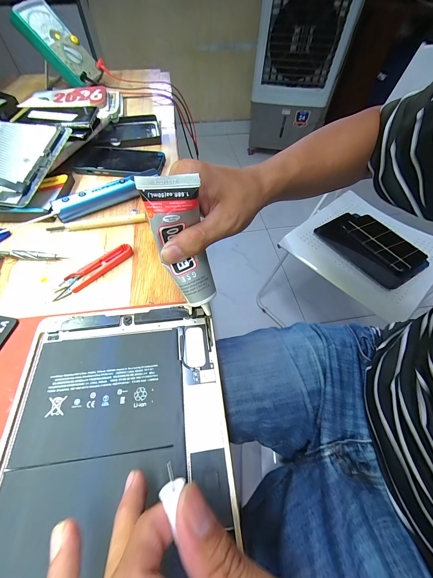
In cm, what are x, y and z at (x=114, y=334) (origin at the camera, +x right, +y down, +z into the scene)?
(-9.7, 4.3, 22.4)

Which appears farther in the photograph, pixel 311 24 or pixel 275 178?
pixel 311 24

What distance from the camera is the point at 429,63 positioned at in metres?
0.56

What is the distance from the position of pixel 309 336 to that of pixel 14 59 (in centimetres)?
201.4

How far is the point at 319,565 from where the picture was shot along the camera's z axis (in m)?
0.27

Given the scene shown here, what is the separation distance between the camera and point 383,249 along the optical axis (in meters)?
0.67

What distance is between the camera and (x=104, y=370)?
0.679ft

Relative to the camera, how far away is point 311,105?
148.3 centimetres

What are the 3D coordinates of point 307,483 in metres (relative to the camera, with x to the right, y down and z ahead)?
(0.116, 0.245, 0.311)

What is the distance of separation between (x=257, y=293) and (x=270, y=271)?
0.12 metres

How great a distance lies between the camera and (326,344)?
1.210ft

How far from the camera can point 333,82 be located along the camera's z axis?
146.8 cm

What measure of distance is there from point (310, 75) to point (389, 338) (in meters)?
1.67

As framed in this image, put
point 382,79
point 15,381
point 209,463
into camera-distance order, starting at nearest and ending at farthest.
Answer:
point 209,463 < point 15,381 < point 382,79

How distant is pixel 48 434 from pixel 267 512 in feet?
0.95

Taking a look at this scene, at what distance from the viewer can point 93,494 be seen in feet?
0.53

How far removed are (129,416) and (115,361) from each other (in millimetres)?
48

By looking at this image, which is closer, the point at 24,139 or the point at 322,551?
the point at 322,551

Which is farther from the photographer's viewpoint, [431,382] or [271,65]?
[271,65]

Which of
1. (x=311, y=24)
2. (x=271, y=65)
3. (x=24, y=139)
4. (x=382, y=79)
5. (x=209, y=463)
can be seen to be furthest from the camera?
(x=382, y=79)

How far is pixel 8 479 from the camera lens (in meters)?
0.17

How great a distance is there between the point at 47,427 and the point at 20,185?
12.20 inches

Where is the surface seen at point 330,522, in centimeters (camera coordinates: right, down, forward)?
(12.7, 25.6, 27.4)
